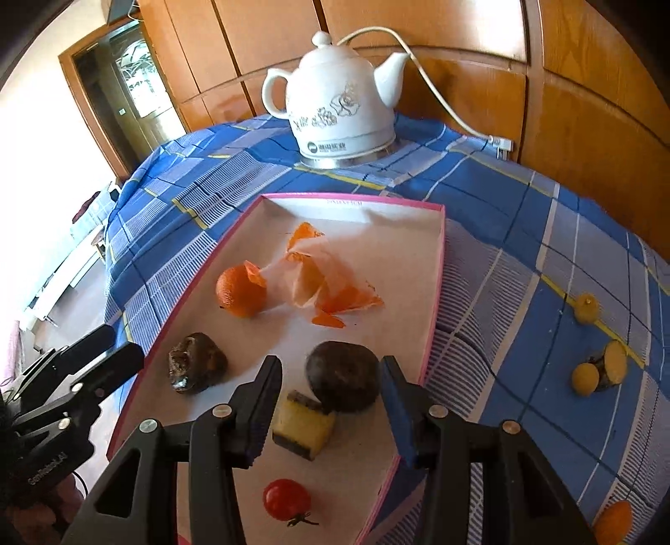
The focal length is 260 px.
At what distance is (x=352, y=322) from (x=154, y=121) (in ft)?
14.49

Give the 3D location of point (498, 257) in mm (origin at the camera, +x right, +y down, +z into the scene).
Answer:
(144, -31, 184)

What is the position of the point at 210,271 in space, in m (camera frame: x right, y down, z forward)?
(-0.107, -0.020, 0.213)

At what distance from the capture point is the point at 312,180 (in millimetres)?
308

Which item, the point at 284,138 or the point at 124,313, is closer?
the point at 124,313

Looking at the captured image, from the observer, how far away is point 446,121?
1.090 feet

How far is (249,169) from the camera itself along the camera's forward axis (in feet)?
1.24

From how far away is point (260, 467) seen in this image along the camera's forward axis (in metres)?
0.13

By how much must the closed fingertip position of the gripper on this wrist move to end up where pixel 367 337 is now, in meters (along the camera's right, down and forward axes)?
(0.024, -0.007, 0.039)

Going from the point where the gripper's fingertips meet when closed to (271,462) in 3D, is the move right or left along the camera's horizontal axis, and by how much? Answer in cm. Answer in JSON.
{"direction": "left", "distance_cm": 3.7}

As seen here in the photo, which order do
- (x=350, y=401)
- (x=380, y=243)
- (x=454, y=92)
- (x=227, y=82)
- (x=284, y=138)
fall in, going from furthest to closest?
(x=227, y=82), (x=284, y=138), (x=454, y=92), (x=380, y=243), (x=350, y=401)

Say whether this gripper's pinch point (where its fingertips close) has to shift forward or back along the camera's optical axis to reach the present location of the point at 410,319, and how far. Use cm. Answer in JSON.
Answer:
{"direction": "forward", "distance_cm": 3.8}

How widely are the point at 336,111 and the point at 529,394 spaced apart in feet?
1.11

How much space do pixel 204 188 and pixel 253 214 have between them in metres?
0.19

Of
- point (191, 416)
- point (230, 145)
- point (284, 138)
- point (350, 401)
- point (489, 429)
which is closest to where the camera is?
point (489, 429)

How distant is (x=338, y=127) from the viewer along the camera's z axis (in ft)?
0.88

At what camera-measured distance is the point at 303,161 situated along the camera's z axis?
34.9 cm

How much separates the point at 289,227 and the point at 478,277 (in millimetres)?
183

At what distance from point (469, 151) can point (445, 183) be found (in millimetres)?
124

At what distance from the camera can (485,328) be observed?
0.509 feet

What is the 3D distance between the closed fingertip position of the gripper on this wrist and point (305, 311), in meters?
0.04

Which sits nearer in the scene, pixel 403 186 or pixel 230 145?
pixel 403 186

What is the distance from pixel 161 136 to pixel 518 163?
441.4 centimetres

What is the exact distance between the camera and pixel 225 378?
0.559ft

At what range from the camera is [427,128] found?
352 mm

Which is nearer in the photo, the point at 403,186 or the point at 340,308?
the point at 340,308

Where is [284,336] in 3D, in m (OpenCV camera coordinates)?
(-0.033, 0.031, 0.182)
